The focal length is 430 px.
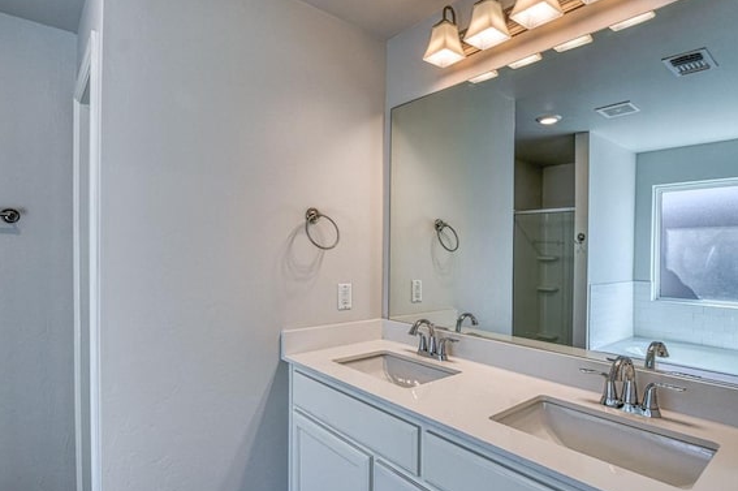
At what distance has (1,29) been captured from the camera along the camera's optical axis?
1935 millimetres

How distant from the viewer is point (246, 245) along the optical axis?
1.69 metres

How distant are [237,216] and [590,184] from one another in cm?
130

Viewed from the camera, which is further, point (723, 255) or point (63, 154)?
point (63, 154)

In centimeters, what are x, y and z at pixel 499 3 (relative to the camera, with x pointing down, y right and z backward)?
(-90, 48, -157)

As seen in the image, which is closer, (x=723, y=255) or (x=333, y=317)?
(x=723, y=255)

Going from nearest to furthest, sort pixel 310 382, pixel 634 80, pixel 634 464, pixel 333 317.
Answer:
1. pixel 634 464
2. pixel 634 80
3. pixel 310 382
4. pixel 333 317

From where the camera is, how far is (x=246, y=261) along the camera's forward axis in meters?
1.69

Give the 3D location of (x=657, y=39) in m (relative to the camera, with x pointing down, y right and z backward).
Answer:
(-0.62, 0.87, -1.27)

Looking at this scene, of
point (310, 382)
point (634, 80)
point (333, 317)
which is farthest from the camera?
point (333, 317)

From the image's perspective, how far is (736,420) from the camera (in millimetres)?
1091

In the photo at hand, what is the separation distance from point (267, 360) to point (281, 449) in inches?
15.3

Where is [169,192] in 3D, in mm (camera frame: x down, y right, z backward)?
(-190, -709, -1515)

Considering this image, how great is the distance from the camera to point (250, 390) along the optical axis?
5.59 ft

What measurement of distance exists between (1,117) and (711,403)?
2.90 meters

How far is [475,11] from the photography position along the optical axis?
63.1 inches

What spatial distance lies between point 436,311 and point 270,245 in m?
0.81

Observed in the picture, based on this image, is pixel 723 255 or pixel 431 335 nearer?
pixel 723 255

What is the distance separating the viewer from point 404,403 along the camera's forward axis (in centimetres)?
124

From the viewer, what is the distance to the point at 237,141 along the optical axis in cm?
167

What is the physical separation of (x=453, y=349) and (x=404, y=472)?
0.66m

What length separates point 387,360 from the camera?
1883 mm

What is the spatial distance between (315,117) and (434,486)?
1484 millimetres
